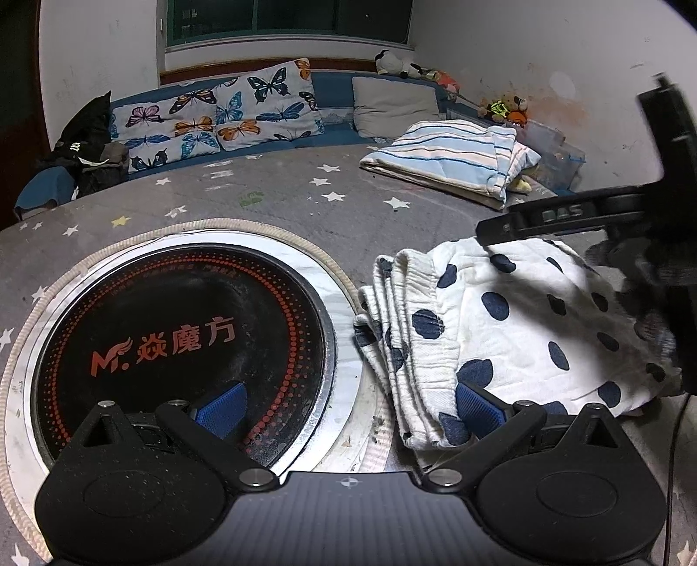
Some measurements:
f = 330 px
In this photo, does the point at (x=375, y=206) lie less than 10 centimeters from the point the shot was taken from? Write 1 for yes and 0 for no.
0

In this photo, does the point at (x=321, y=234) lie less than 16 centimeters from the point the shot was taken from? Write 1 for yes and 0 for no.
0

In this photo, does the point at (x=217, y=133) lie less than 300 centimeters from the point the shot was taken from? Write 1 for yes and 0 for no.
1

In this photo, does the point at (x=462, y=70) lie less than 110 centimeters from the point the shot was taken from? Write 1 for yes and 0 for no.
0

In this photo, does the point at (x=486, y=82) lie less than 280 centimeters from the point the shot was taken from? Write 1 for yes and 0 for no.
1

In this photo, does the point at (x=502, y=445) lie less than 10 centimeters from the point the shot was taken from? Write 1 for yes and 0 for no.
1

